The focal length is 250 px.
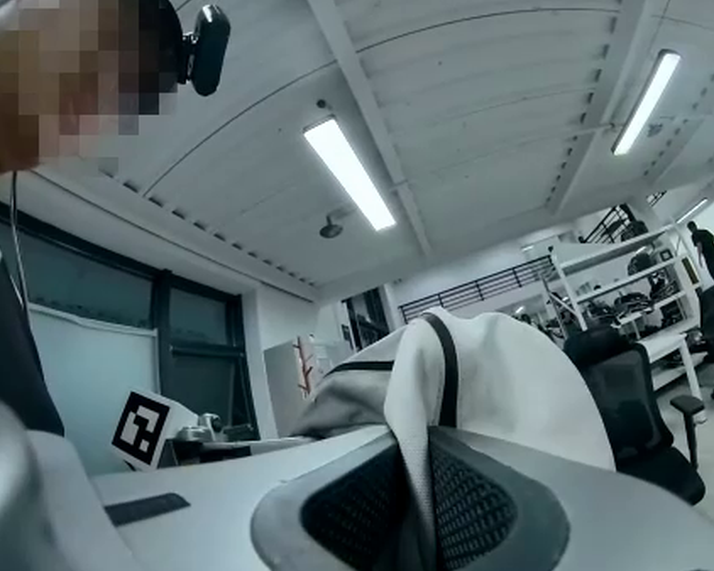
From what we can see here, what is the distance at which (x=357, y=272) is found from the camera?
13.191ft

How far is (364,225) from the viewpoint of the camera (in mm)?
2950

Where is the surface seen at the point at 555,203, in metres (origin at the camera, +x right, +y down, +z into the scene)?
(2.643, -1.197, 2.759)

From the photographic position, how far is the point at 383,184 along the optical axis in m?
2.316

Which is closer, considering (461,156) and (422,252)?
(461,156)

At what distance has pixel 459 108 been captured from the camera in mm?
1669

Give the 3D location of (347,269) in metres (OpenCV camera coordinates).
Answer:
(-0.143, -0.242, 3.897)

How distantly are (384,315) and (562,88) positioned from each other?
217.92 inches

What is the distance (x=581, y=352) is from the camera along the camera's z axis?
1.030 metres

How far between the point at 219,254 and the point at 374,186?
1.784 metres

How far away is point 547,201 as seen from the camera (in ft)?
9.676

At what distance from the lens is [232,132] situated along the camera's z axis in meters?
1.629

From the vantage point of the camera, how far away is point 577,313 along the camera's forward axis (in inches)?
81.12

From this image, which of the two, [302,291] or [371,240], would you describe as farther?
[302,291]

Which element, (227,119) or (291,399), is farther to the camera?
(291,399)

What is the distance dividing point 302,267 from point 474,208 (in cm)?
241.4

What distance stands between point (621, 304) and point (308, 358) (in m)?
3.722
